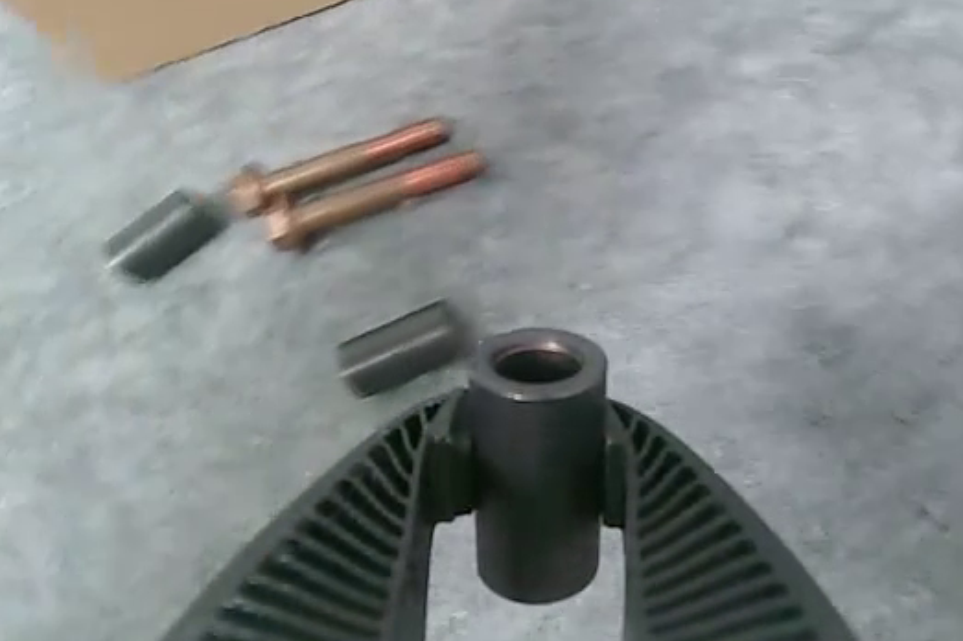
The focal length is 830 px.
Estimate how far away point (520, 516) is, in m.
0.111
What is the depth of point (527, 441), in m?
0.104
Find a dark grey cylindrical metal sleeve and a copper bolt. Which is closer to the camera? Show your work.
Dark grey cylindrical metal sleeve: at (533, 409), depth ≈ 10.0 cm
Copper bolt: at (258, 188), depth ≈ 27.3 cm
Compare the depths: 10.0 < 27.3
Answer: dark grey cylindrical metal sleeve
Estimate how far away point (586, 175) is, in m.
0.266
